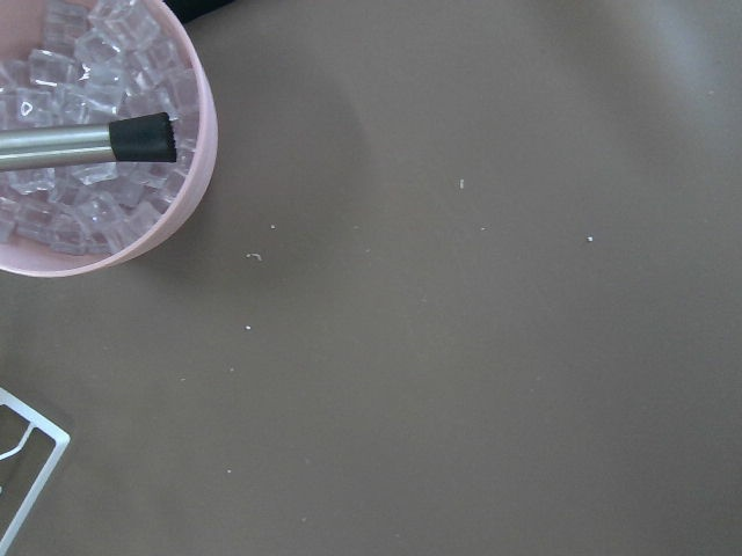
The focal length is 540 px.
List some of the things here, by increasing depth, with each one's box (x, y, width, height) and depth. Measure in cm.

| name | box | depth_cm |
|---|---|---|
| black object | [109, 112, 68, 50] | 33.7 |
| silver muddler | [0, 112, 176, 58] | 33.7 |
| clear ice cube | [74, 29, 48, 35] | 35.8 |
| clear ice cube | [173, 112, 26, 39] | 35.8 |
| clear ice cube | [163, 68, 35, 48] | 35.9 |
| pink bowl | [0, 0, 218, 277] | 36.0 |
| clear ice cube | [29, 50, 52, 37] | 36.4 |
| clear ice cube | [15, 88, 38, 39] | 36.5 |
| clear ice cube | [7, 168, 47, 27] | 36.6 |
| clear ice cube | [0, 60, 30, 33] | 36.6 |
| clear ice cube | [101, 220, 38, 34] | 36.7 |
| clear ice cube | [126, 200, 35, 37] | 36.7 |
| clear ice cube | [70, 162, 48, 23] | 36.7 |
| clear ice cube | [16, 199, 41, 44] | 36.8 |
| clear ice cube | [75, 192, 50, 40] | 36.8 |
| clear ice cube | [96, 176, 49, 33] | 36.9 |
| clear ice cube | [50, 213, 37, 42] | 37.0 |

